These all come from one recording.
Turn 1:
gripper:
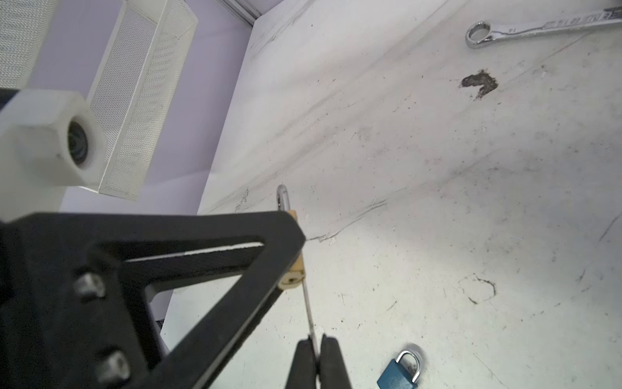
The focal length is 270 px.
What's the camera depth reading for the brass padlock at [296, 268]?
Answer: 9.9 cm, roughly.
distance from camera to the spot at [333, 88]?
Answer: Estimated at 38.2 cm.
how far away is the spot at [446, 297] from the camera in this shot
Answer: That's 21.2 cm.
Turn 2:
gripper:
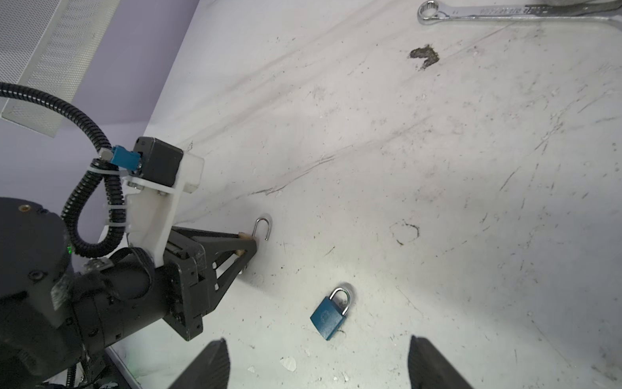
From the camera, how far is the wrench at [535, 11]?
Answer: 22.1 cm from the camera.
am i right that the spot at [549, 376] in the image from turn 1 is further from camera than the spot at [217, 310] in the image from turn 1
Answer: yes
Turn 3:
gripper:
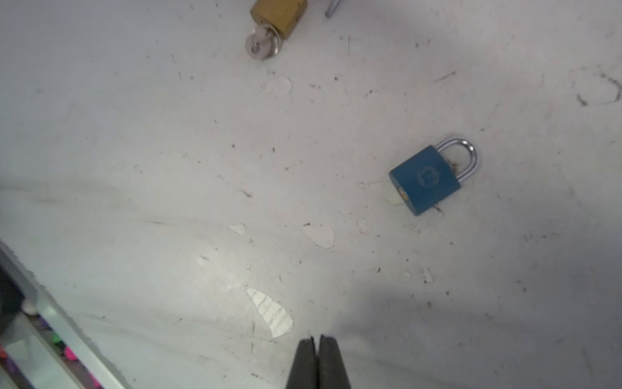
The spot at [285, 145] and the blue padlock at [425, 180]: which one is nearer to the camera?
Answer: Going with the blue padlock at [425, 180].
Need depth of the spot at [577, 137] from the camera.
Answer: Maybe 13.0 cm.
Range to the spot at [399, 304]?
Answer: I'd estimate 13.1 cm.
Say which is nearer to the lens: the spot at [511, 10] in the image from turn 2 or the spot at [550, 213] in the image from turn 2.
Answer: The spot at [550, 213] in the image from turn 2.
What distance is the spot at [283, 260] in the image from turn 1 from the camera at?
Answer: About 9.3 cm.
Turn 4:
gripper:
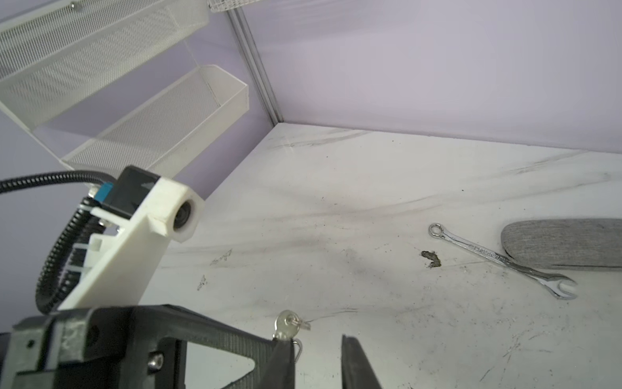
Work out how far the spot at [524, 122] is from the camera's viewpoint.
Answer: It's roughly 47.2 cm from the lens.
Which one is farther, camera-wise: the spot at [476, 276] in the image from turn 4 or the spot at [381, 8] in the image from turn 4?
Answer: My answer is the spot at [381, 8] in the image from turn 4.
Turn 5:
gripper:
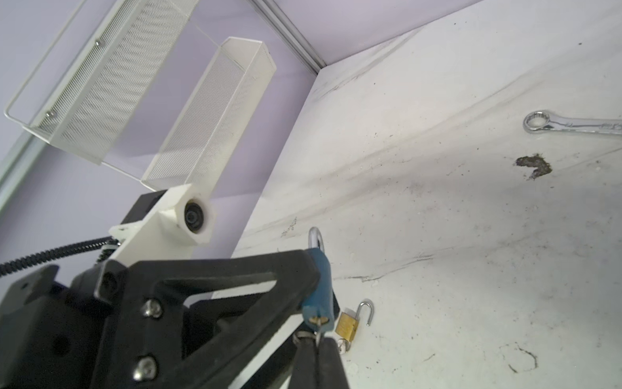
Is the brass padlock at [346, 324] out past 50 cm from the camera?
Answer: no
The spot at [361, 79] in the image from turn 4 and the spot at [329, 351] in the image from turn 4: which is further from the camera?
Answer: That's the spot at [361, 79] in the image from turn 4.
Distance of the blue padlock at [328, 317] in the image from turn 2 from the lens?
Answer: Looks like 22.8 cm.
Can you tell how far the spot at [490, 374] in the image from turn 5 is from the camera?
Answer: It's 21.6 cm away.
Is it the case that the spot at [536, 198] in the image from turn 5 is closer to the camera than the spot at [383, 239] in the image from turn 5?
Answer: yes
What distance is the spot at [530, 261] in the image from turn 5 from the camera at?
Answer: Looks like 23.1 cm.
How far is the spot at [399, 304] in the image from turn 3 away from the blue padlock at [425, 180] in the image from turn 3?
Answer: My estimate is 5.9 cm.
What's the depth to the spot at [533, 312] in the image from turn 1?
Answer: Close to 17.4 cm.
